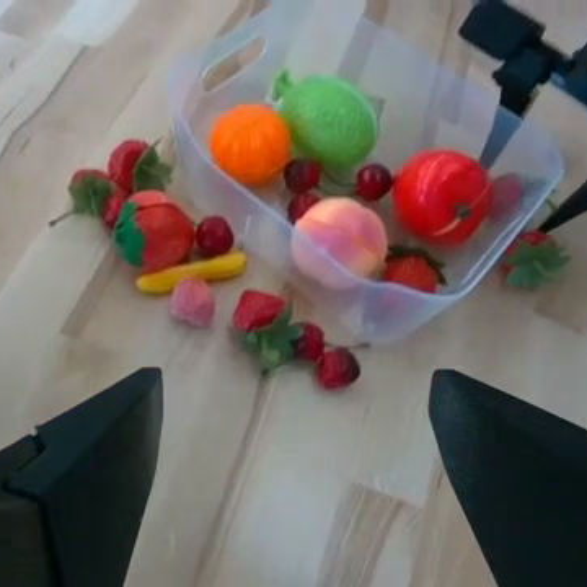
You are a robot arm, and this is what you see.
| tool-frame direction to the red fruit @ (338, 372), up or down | Down |
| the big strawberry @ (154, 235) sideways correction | Left 6.4 cm |
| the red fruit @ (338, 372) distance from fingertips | 18.5 cm |
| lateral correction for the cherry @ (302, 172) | Right 2.2 cm |
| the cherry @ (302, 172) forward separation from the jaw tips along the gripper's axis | 25.2 cm |
